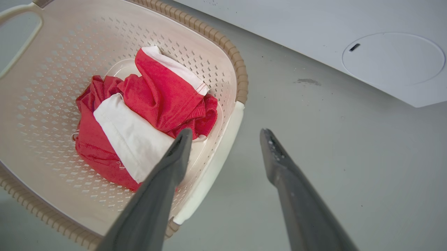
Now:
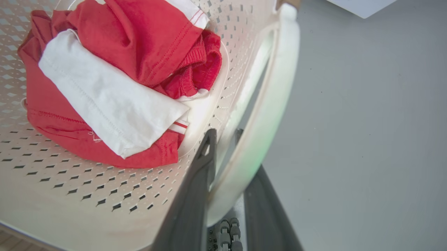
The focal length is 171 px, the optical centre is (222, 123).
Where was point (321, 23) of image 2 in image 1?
[356, 108]
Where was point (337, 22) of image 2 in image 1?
[375, 108]
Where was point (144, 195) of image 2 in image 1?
out of view
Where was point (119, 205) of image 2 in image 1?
out of view
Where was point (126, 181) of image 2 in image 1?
out of view
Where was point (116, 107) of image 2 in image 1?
moved
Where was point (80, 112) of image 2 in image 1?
moved
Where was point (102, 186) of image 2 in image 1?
out of view
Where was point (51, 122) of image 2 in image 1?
moved
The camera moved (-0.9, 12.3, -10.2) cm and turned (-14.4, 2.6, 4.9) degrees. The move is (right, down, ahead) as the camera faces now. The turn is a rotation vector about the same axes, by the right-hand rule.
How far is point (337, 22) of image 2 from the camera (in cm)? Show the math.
Match in image 1: (375, 108)
Lens distortion: too large to triangulate
Depth ≈ 43.0 cm
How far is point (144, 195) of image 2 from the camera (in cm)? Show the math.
Match in image 1: out of view, so can't triangulate
Depth ≈ 17.1 cm
